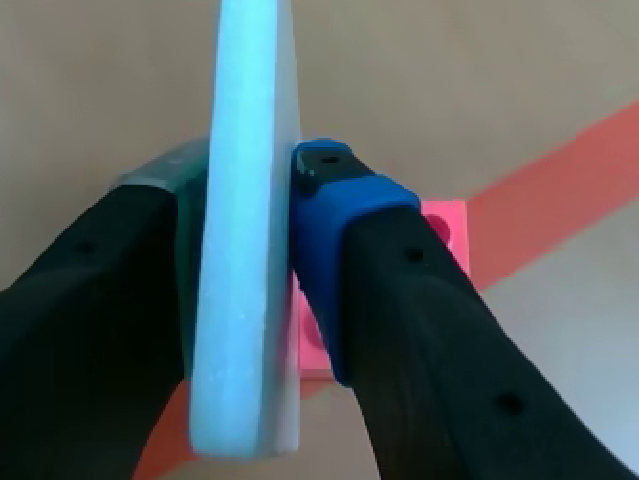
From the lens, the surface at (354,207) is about ten centimetres away.
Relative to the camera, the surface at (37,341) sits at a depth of eight centimetres.
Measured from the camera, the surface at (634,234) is eighteen centimetres away.
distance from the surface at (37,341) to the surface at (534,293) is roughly thirteen centimetres
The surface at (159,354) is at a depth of eleven centimetres.
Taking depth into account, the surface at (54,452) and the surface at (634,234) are fifteen centimetres apart.
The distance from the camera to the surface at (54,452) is eight centimetres.
